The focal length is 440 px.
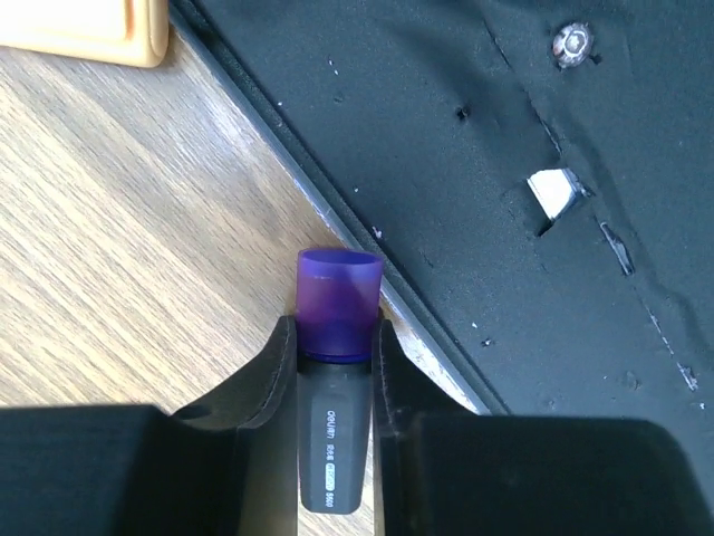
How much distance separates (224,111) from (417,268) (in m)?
0.077

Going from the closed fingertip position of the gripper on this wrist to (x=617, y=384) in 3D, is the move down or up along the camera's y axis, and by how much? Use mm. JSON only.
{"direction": "down", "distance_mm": 23}

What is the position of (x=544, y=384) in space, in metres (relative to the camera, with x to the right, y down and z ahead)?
(0.069, 0.041, 0.162)

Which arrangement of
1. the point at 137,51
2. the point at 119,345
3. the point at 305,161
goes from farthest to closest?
the point at 119,345
the point at 305,161
the point at 137,51

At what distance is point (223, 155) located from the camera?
0.131m

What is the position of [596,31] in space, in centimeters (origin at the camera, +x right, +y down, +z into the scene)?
(6.4, -6.5, 11.6)

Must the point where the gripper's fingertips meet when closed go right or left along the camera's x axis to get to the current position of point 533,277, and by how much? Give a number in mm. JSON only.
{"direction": "right", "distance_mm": 64}

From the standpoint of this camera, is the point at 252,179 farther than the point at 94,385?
No

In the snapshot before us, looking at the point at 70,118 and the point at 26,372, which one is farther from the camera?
the point at 26,372

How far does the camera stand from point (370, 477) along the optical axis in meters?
0.179

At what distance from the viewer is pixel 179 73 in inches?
4.83

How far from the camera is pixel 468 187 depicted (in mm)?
134

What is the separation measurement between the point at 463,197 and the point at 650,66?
61mm

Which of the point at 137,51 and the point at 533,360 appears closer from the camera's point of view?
the point at 137,51

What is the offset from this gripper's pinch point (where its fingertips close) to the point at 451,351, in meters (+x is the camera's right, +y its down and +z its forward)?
(0.039, 0.009, 0.008)

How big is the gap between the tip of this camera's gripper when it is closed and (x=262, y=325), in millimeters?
28

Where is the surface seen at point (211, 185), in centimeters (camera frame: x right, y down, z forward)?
(-4.6, -2.7, 13.4)

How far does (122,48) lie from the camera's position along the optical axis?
10.9 cm

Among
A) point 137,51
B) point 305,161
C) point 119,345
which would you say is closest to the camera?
point 137,51

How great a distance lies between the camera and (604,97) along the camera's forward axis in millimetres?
123

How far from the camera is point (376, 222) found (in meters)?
0.140

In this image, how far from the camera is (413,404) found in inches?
3.04

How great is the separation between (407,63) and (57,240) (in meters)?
0.124

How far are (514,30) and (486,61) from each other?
10mm

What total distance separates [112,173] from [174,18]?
0.049 m

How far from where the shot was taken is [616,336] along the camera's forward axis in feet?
0.503
